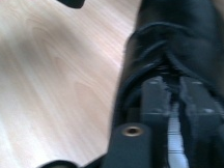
Which is nearer in depth, the shoe located at column 177, row 17 or the spot at pixel column 176, row 68? The spot at pixel column 176, row 68.
I need to know if the spot at pixel column 66, row 26 is closer than 16 centimetres to the camera. No.
How far does the spot at pixel column 206, row 37 lie from the point of view of this shot? No need to be exact. Spell it out. Seventeen centimetres.
What's the camera's distance to the spot at pixel column 77, row 6? No need to be exact. Spell it out. Twenty-two centimetres.
Is the spot at pixel column 159, row 127 or is the spot at pixel column 91, row 47 the farther one from the camera? The spot at pixel column 91, row 47.
Where along the depth axis is the spot at pixel column 49, row 63, counting from the camera? No need to be exact. Spell it out. Thirty-three centimetres.
Measure the straight-line distance from the spot at pixel column 176, row 68 to the shoe located at column 177, row 17. No need to be exact. Spell it out. Eight centimetres.
